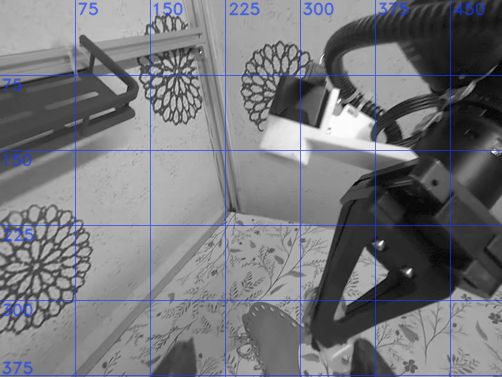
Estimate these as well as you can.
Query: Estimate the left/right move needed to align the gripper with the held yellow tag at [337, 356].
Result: Right: 4.2 cm
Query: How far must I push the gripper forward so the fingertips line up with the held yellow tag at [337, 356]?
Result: 5.9 cm
